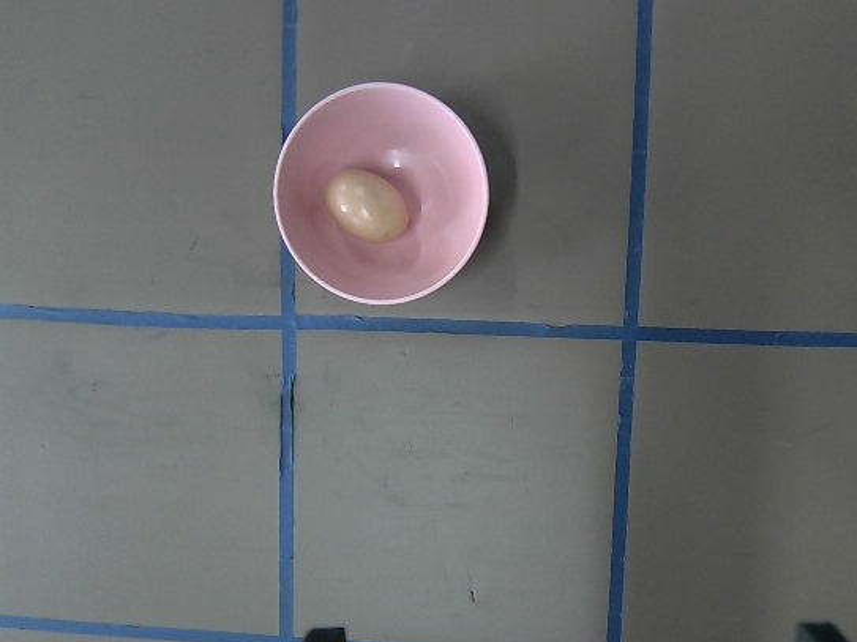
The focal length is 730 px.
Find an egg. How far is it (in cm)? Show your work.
Pixel: (366, 204)
Endpoints: (336, 175), (397, 236)
Span in pixels = √((397 - 336)² + (236 - 175)²) = 86 px
True span ≈ 5.6 cm
Distance = focal length × true span / span in pixels = 730 × 5.6 / 86 = 47.5 cm
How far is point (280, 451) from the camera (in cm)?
52.8
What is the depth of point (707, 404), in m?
0.501
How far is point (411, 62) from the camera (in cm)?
49.5
